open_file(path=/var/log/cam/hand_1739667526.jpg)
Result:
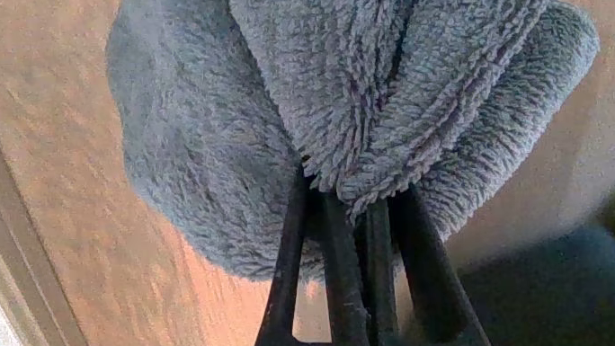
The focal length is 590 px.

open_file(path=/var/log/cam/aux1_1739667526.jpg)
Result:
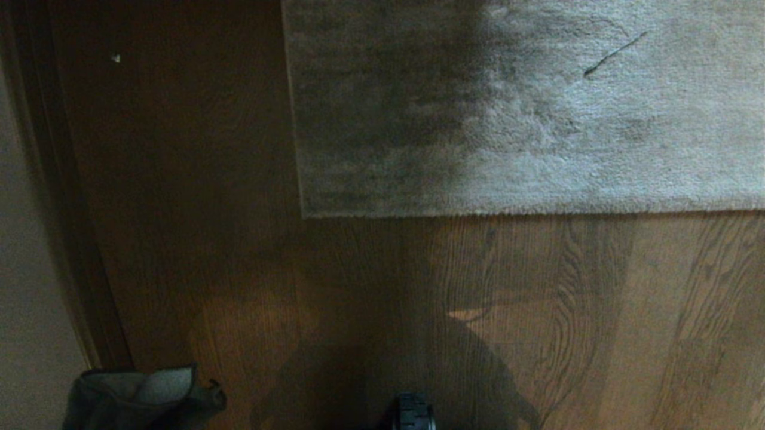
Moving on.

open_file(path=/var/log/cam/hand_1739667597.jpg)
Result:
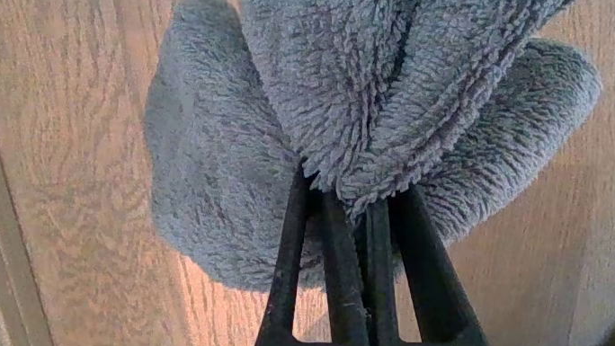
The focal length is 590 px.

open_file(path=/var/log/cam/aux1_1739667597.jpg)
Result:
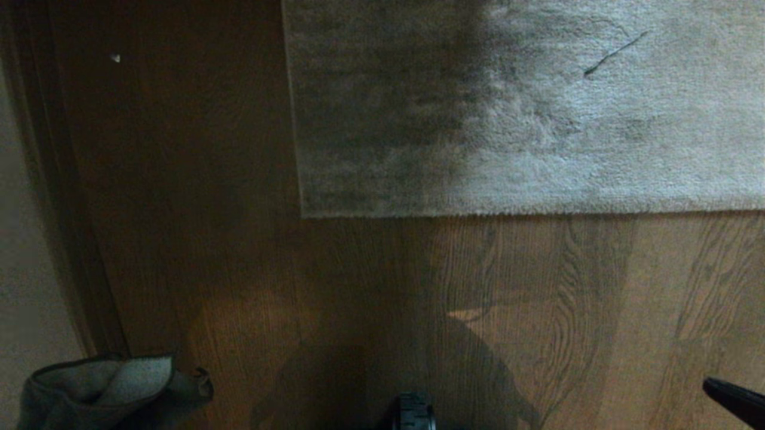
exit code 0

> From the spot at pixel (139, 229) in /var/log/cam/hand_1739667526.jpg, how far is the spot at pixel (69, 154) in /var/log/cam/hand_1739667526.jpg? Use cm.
9.9cm
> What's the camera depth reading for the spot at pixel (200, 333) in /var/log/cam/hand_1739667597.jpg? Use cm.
55.2cm
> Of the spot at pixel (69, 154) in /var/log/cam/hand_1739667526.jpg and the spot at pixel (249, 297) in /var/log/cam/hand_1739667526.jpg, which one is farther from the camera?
the spot at pixel (249, 297) in /var/log/cam/hand_1739667526.jpg
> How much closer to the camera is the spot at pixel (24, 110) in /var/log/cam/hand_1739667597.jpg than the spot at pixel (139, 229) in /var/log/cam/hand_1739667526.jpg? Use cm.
8.8cm
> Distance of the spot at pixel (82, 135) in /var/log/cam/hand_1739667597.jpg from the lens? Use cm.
47.2cm
